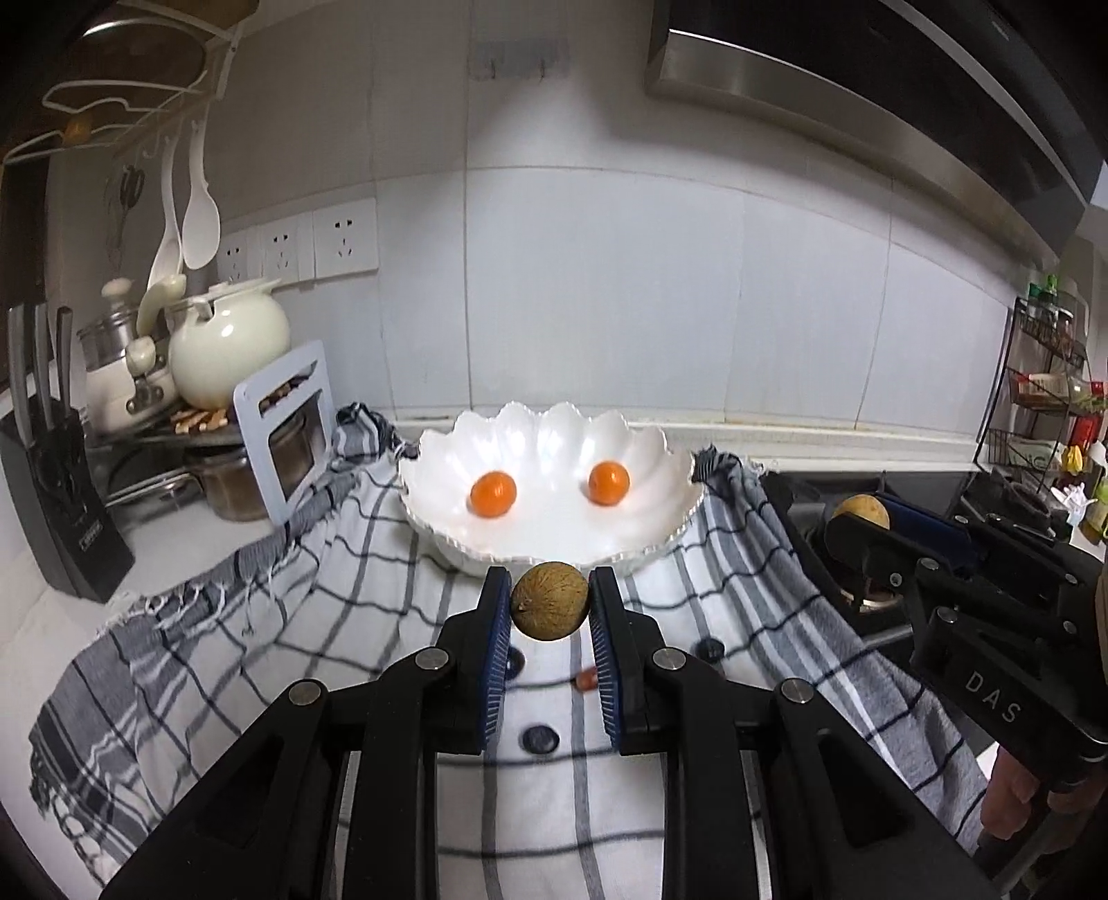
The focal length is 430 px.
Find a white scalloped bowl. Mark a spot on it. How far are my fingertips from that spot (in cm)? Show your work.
Where the fingertips would meet: at (548, 581), depth ≈ 13.1 cm
White scalloped bowl: at (552, 451), depth ≈ 50.3 cm
Ahead = object depth − fingertip depth = 50.3 − 13.1 = 37.2 cm
Right of the fingertips ≈ 0.4 cm
Down from the fingertips ≈ -5.7 cm
Straight-line distance = √(ahead² + right² + down²) = √(37.2² + 0.4² + (-5.7)²) = 37.6 cm
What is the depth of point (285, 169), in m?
0.354
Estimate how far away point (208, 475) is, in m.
0.363
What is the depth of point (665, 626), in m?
0.312
